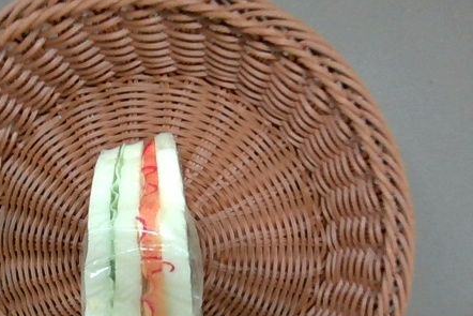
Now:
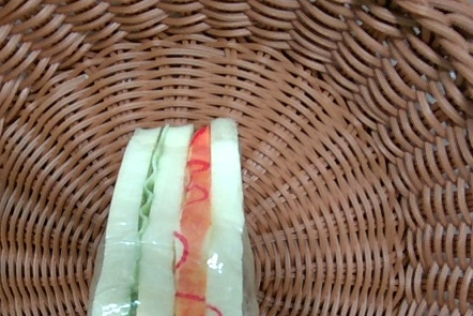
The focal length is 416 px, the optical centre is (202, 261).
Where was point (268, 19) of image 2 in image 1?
[186, 58]
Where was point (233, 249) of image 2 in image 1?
[178, 222]
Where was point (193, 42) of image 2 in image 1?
[135, 80]
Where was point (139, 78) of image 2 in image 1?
[99, 113]
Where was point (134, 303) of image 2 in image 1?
[112, 266]
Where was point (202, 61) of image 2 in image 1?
[144, 93]
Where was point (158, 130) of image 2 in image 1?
[118, 148]
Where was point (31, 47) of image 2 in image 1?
[16, 102]
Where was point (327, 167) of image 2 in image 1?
[249, 158]
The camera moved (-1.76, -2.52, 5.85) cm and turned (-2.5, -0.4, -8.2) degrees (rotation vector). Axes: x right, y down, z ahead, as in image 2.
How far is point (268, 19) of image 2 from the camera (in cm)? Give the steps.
Match in image 1: (186, 58)
Lens distortion: small
With the camera's turn undone = (186, 58) rotated by (2.5, 0.4, 8.2) degrees = (220, 35)
Parallax in x = 220 - 268 = -48 px
Pixels from centre = 220 - 202 = 18 px
Depth = (focal length * move right - pixels from centre * move ahead) / parallax = (416 * (-1.76) - 18 * 5.85) / (-48) = (-732.16 - 105.3) / (-48) = -837.46 / (-48) = 17.4 cm
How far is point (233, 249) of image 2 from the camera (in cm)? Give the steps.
Match in image 1: (178, 222)
Lens distortion: small
With the camera's turn undone = (178, 222) rotated by (2.5, 0.4, 8.2) degrees = (188, 201)
Parallax in y = 201 - 249 = -48 px
Pixels from centre = 201 - 261 = -60 px
Depth = (focal length * move down - pixels from centre * move ahead) / parallax = (416 * (-2.52) - (-60) * 5.85) / (-48) = (-1048.32 - (-351)) / (-48) = -697.32 / (-48) = 14.5 cm
